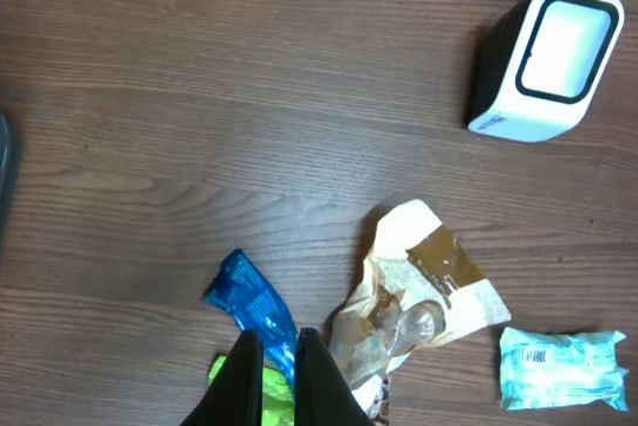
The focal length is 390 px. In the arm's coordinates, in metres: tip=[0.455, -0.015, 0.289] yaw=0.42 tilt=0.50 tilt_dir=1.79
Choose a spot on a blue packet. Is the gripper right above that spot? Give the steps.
Blue packet: at (241, 294)
Going straight down, the gripper lands at: (240, 259)
Error right in the image: about 0.001 m
Error up in the image: about -0.032 m
Image right, in the arm's axes = (cos(yaw), sin(yaw)) = (cos(0.42), sin(0.42)) = (0.913, 0.408)
Image up, in the arm's axes = (-sin(yaw), cos(yaw)) = (-0.408, 0.913)
Move = error right * image right + error up * image up = 0.001 * (0.913, 0.408) + (-0.032) * (-0.408, 0.913) = (0.014, -0.029) m
Goal = tip + move = (0.455, -0.015) + (0.014, -0.029) = (0.469, -0.044) m
Length of the move = sqrt(0.014^2 + (-0.029)^2) = 0.032 m
Lined up (within 0.02 m)? 0.032 >= 0.02, so no
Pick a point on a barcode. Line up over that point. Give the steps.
Barcode: at (533, 355)
Going straight down, the gripper lands at: (240, 259)
Error right in the image: about 0.294 m
Error up in the image: about -0.095 m
Image right, in the arm's axes = (cos(yaw), sin(yaw)) = (cos(0.42), sin(0.42)) = (0.913, 0.408)
Image up, in the arm's axes = (-sin(yaw), cos(yaw)) = (-0.408, 0.913)
Move = error right * image right + error up * image up = 0.294 * (0.913, 0.408) + (-0.095) * (-0.408, 0.913) = (0.307, 0.033) m
Goal = tip + move = (0.455, -0.015) + (0.307, 0.033) = (0.762, 0.018) m
Length of the move = sqrt(0.307^2 + 0.033^2) = 0.309 m
Lined up already (within 0.02 m)? 0.309 >= 0.02, so no
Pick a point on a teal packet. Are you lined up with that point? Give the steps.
Teal packet: at (561, 372)
Going straight down, the gripper lands at: (240, 259)
Error right in the image: about 0.320 m
Error up in the image: about -0.110 m
Image right, in the arm's axes = (cos(yaw), sin(yaw)) = (cos(0.42), sin(0.42)) = (0.913, 0.408)
Image up, in the arm's axes = (-sin(yaw), cos(yaw)) = (-0.408, 0.913)
Move = error right * image right + error up * image up = 0.320 * (0.913, 0.408) + (-0.110) * (-0.408, 0.913) = (0.337, 0.030) m
Goal = tip + move = (0.455, -0.015) + (0.337, 0.030) = (0.792, 0.015) m
Length of the move = sqrt(0.337^2 + 0.030^2) = 0.338 m
Lined up (within 0.02 m)? 0.338 >= 0.02, so no
